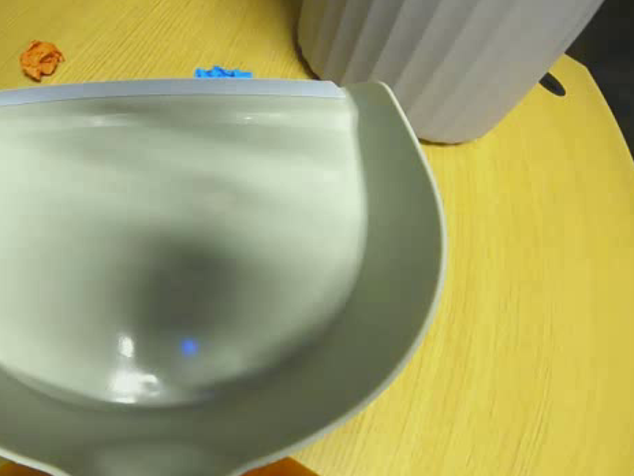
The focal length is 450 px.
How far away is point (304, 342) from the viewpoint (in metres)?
0.161

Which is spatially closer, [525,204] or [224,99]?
[224,99]

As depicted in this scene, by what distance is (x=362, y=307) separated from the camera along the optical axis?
16.2 centimetres

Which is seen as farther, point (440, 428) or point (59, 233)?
point (440, 428)

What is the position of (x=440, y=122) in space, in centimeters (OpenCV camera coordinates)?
(9.6, -9.1, 30.3)

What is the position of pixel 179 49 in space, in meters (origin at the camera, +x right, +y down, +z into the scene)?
(-0.098, -0.171, 0.306)

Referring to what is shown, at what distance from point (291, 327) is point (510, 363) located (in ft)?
0.595

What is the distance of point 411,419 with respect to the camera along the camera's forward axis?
0.222 metres

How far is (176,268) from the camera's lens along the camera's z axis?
0.519ft

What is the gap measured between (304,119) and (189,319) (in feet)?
0.343

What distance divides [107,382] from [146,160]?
0.099 meters

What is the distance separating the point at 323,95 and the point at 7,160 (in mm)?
138

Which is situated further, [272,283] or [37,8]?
[37,8]

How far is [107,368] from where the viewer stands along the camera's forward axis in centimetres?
13.9

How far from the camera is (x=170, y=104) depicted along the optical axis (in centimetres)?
15.8

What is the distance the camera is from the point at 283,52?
33.8 centimetres

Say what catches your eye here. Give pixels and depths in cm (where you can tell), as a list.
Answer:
- orange scrap (41, 59): 24.2 cm
- blue scrap (222, 71)
- dustpan (149, 253): 15.6 cm

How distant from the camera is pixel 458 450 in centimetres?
22.2
